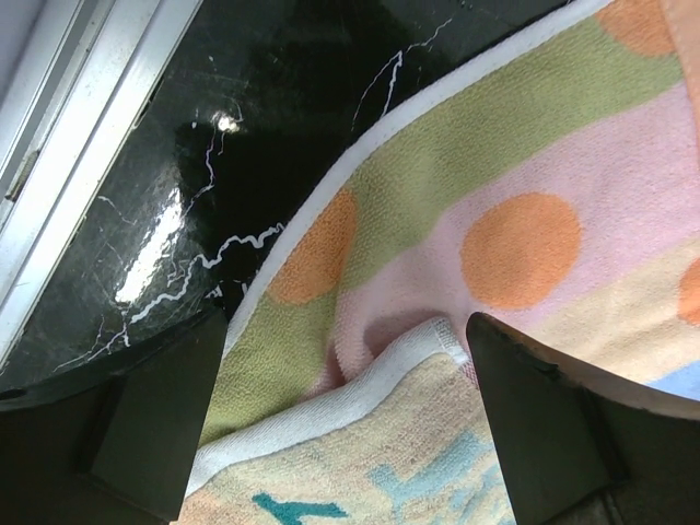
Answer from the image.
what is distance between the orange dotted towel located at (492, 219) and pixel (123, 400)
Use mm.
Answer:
120 mm
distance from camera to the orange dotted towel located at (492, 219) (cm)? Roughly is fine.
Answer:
15 cm
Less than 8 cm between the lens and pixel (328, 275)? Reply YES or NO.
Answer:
NO
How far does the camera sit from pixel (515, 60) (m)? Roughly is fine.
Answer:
0.13 m
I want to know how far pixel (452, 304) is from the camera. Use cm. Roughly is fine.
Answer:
16 cm
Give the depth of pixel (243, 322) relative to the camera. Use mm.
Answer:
153 mm
